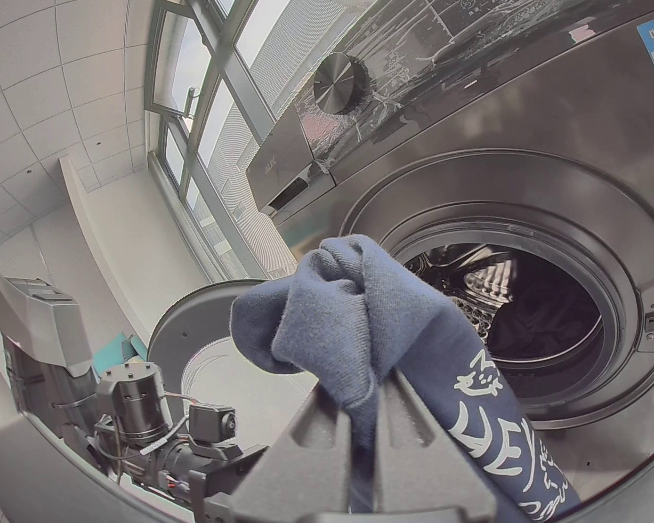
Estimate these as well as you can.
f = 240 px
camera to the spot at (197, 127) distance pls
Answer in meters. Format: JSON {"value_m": 2.034}
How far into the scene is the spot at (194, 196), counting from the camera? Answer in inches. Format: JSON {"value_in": 124.7}
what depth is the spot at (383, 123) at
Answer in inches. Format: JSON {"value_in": 7.4}
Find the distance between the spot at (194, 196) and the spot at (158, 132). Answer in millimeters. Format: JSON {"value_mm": 1142}
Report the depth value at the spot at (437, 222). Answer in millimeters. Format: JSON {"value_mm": 225}
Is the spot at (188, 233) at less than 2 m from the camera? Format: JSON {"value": false}
